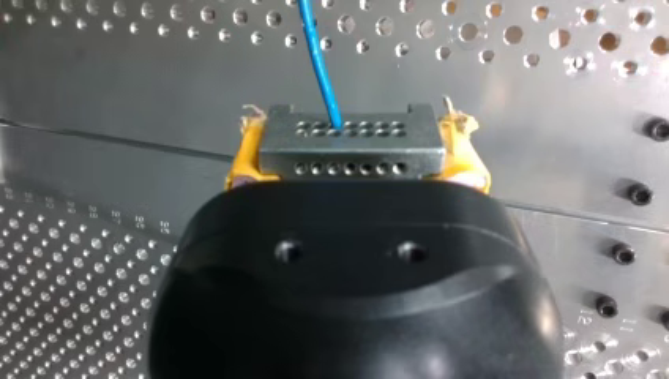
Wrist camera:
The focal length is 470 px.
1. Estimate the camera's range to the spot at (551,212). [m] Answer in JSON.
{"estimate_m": 0.236}
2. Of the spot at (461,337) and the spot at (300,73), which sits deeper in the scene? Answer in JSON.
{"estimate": "spot at (300,73)"}
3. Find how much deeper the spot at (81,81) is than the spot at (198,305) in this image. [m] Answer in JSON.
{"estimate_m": 0.232}
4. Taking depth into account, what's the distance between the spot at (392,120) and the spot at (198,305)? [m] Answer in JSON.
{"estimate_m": 0.077}
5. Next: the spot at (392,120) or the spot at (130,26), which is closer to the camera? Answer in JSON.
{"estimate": "spot at (392,120)"}
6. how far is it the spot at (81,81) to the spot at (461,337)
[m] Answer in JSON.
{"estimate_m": 0.313}
